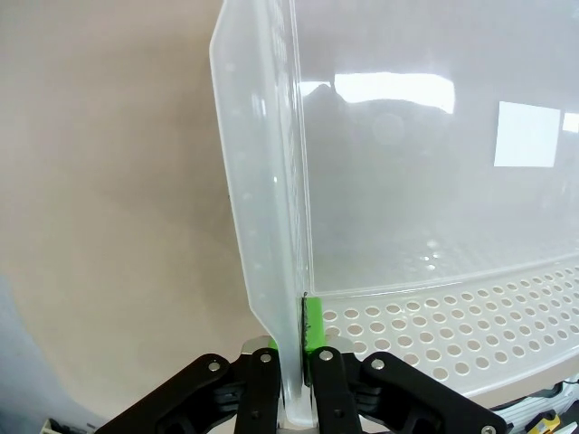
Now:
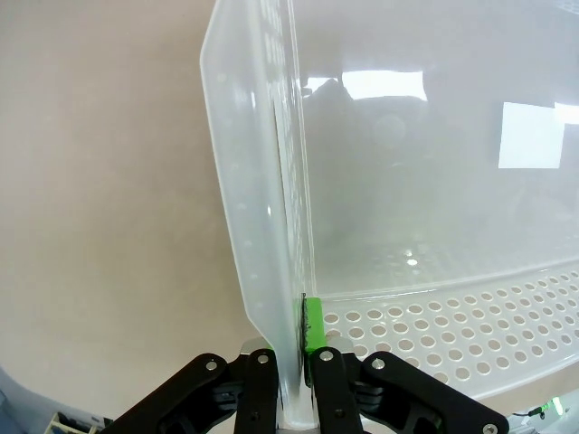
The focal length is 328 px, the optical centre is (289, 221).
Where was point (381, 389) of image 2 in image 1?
on the gripper
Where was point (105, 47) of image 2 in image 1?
out of view
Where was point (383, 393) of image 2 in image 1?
on the gripper
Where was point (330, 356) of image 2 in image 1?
on the gripper
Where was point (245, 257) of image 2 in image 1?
moved
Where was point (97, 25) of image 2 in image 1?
out of view
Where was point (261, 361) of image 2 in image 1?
on the gripper
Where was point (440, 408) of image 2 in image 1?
on the gripper
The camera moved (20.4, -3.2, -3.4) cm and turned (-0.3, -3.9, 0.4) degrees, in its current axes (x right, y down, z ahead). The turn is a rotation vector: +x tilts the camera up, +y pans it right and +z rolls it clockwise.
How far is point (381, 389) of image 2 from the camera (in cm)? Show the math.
Same point in image 1: it moves with the camera, so can't triangulate
Depth ≈ 8.7 cm
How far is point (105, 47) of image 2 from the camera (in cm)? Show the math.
Same point in image 1: out of view, so can't triangulate
Depth ≈ 13.4 cm
